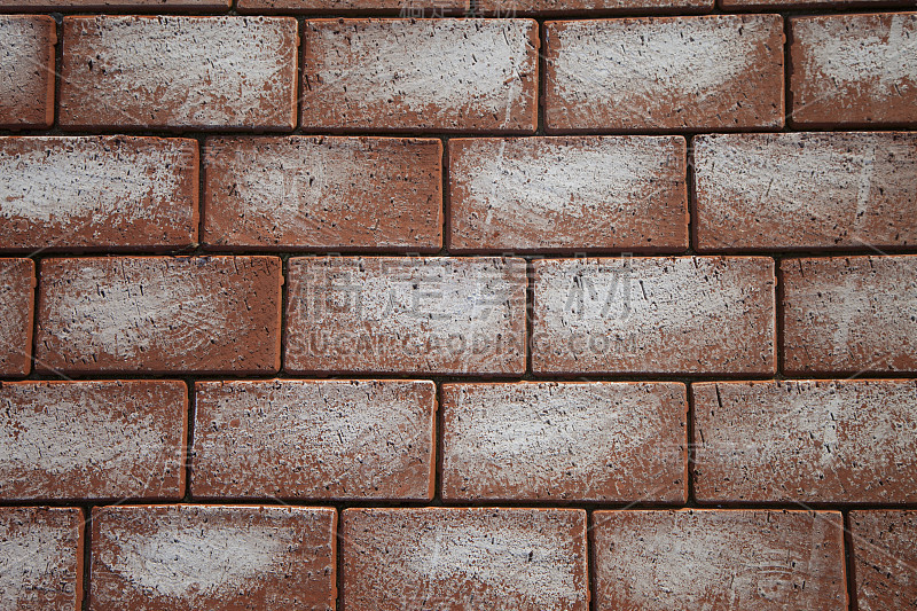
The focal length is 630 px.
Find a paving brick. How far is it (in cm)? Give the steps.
Location: (159, 314)
Edge pixels: (38, 316), (279, 314)
Span in the image = sqrt((279 - 38)^2 + (316 - 314)^2) = 241 px
True span ≈ 20.0 cm
Distance = focal length * true span / span in the image = 630 * 20.0 / 241 = 52.3 cm
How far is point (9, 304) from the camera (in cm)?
52.6
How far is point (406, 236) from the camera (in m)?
0.523
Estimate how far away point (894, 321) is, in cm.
51.7
